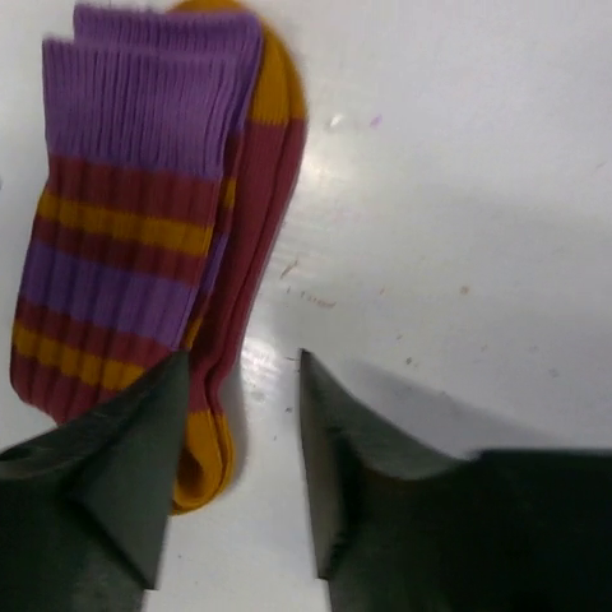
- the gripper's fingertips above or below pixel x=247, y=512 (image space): above
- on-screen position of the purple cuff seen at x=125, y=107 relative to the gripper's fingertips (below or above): above
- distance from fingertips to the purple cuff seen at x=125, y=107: 0.100 m
